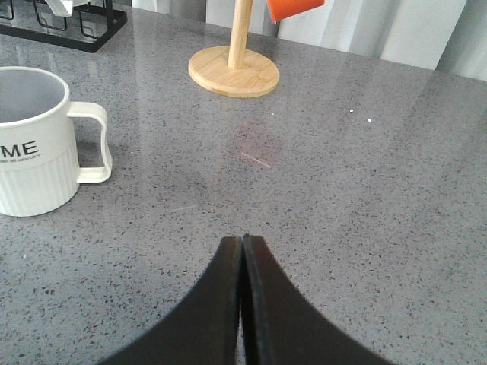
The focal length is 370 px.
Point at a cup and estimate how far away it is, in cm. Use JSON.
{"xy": [38, 141], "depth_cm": 27.5}
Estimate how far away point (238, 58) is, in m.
0.540
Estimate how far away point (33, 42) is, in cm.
52.3
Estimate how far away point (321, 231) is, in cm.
35.4
